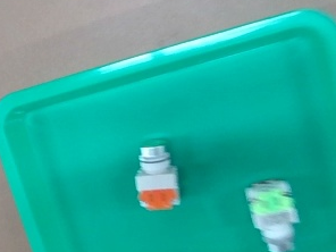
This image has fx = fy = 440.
Q1. How far is the buttons at (156, 182) from me, looking through this camera (cm)? Roughly is fine.
A1. 41

Q2. How far does the camera sit from the spot at pixel (210, 10) (cm)? Roughly is fine.
A2. 40

Q3. Find the real distance, not the image one, between the buttons at (156, 182) and the spot at pixel (210, 10). I need it in cm. Roughly is fine.
A3. 16

Q4. If you measured straight from the spot at pixel (183, 21) to the spot at pixel (310, 152) with a ruler, what would you get (cm)? Roughly is fine.
A4. 17

Q5. Can you estimate how far the spot at pixel (325, 79) is from the spot at pixel (105, 247) (cm)? Roughly is fine.
A5. 27

Q6. Taking depth into account, what's the distance between the spot at pixel (22, 14) and the spot at pixel (287, 242) (cm)? Roughly is fine.
A6. 33

Q7. Estimate depth: the spot at pixel (310, 152). I need it in cm. Roughly is fine.
A7. 43

Q8. Estimate the camera's range to the spot at pixel (183, 21). I need it in cm. Roughly is fine.
A8. 41

